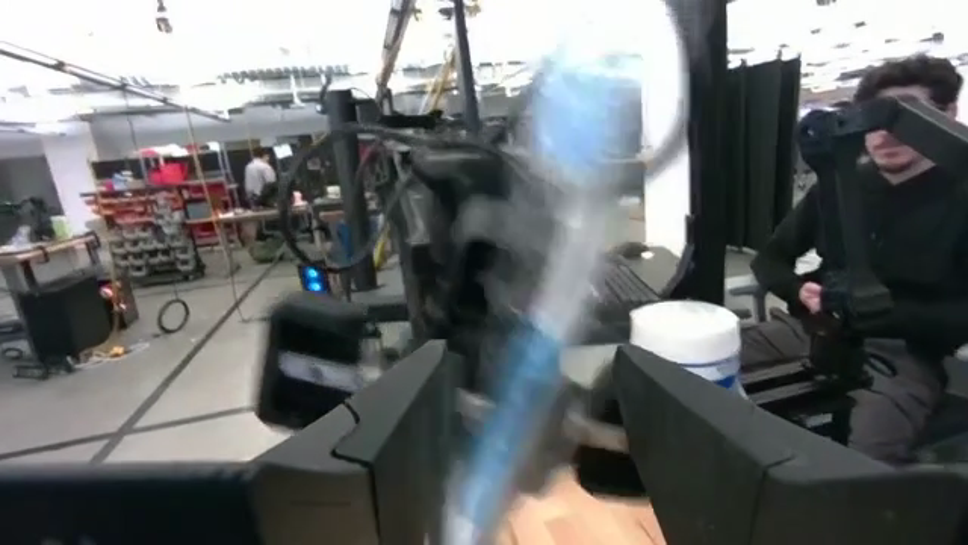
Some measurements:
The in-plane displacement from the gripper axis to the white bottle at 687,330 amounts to 18.4 centimetres right and 15.8 centimetres down.
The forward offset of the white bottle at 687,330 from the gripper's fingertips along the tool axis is 33.7 centimetres.
